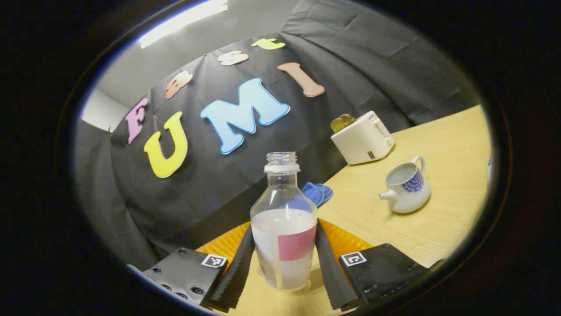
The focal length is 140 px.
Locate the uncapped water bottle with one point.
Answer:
(284, 228)

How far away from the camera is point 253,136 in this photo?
0.559 meters

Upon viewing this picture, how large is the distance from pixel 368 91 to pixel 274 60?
1.884 feet

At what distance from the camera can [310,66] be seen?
0.644 metres

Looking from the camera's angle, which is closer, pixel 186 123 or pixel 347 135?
pixel 347 135

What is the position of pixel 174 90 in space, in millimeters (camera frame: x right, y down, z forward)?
(-698, -521, 601)

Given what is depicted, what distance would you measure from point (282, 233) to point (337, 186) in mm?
416

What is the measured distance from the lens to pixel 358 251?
0.219 feet

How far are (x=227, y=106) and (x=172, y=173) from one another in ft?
1.476

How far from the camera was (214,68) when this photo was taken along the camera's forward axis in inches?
23.92

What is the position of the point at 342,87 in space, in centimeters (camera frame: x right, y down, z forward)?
(33.5, -44.7, 60.3)

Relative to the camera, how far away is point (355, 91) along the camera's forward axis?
57.6 cm

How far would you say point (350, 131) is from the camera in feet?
1.397

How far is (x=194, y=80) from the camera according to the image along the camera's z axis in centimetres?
59.7

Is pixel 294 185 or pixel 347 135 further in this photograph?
pixel 347 135

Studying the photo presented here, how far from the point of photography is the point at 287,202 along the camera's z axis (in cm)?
10.5

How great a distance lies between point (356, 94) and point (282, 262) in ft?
2.618
